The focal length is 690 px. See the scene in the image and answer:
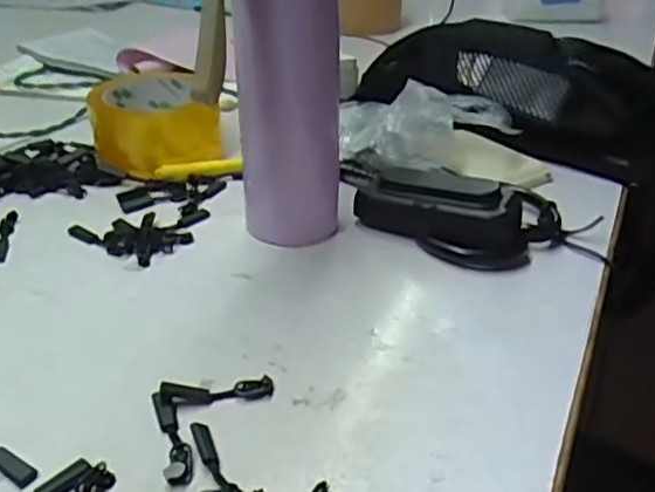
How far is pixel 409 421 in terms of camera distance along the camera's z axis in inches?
12.91

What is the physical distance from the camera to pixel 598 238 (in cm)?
46.4

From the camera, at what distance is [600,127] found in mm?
549

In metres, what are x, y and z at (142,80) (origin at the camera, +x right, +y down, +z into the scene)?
(-0.156, -0.139, 0.579)

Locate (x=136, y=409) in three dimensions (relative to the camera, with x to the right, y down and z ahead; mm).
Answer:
(-92, 78, 330)

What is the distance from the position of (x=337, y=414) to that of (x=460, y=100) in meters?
0.306

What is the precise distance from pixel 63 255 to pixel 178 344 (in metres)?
0.129

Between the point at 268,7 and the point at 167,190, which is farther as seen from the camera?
the point at 167,190

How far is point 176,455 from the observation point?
0.305 meters

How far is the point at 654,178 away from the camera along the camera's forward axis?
560 millimetres

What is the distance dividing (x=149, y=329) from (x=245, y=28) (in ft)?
0.586

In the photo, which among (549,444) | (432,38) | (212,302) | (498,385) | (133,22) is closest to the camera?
(549,444)

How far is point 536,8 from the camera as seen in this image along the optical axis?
3.223 ft

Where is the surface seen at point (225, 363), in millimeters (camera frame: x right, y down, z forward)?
(-53, 61, 358)

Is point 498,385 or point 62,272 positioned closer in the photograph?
point 498,385

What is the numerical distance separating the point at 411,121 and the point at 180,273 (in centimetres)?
21.0

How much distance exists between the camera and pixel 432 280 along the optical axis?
42.6 centimetres

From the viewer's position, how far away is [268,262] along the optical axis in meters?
0.446

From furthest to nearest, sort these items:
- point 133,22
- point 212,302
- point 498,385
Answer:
1. point 133,22
2. point 212,302
3. point 498,385

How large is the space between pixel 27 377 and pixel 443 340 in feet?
0.716

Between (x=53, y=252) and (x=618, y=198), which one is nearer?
(x=53, y=252)

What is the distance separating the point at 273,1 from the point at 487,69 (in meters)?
0.266

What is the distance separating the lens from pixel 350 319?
1.273 ft
